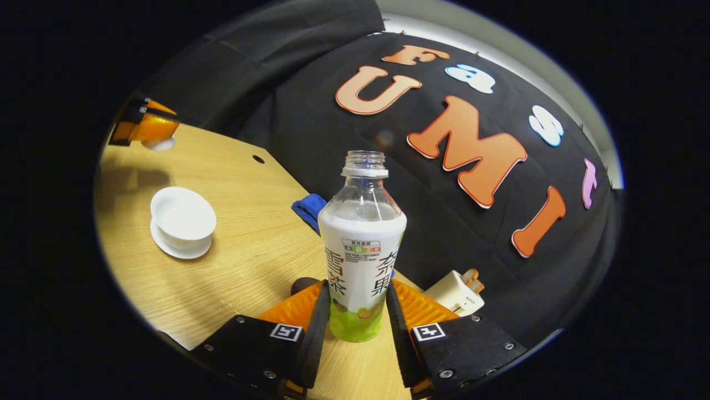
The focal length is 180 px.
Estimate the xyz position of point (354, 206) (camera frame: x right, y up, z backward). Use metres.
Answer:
(-0.001, -0.001, -0.094)

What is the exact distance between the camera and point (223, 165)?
1.282ft

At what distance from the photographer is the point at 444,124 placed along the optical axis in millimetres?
466

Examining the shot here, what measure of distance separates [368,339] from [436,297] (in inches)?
12.21

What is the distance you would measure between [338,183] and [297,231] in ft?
0.87

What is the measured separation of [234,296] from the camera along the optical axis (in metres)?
0.15

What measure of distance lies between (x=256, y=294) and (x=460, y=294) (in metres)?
0.38

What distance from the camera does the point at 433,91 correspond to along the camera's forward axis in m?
0.49

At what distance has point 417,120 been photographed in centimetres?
49.6

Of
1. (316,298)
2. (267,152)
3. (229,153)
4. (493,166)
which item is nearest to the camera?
(316,298)

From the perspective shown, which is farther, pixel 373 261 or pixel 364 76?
pixel 364 76

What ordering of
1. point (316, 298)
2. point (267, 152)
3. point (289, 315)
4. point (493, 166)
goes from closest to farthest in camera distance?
point (289, 315)
point (316, 298)
point (493, 166)
point (267, 152)

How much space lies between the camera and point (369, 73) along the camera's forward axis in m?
0.57

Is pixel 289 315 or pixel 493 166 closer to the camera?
pixel 289 315

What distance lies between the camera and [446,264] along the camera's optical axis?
469mm

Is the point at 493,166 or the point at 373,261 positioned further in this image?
the point at 493,166

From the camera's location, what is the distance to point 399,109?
51.6 cm

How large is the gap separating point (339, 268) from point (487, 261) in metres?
0.54

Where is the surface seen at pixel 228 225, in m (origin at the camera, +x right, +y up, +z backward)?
(-0.222, -0.040, -0.250)

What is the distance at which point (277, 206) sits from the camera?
42.1 cm

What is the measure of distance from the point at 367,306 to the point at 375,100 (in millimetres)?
678

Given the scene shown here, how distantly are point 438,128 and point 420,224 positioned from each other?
346 mm

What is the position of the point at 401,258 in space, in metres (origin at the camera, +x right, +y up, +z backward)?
(0.141, -0.190, -0.524)
